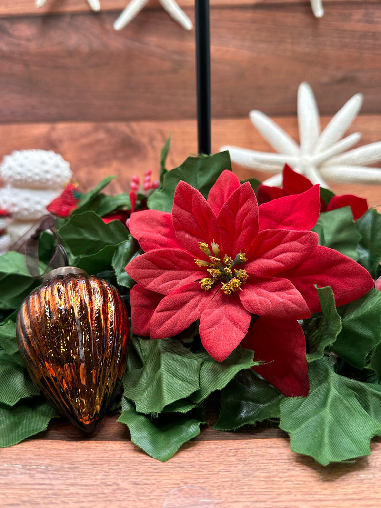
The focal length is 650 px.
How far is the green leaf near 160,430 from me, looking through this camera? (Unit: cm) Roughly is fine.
33 cm.

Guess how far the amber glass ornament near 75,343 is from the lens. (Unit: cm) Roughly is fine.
33 cm.

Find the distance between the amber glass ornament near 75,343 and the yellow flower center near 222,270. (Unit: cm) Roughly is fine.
9 cm.

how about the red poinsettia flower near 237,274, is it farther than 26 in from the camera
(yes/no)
No.

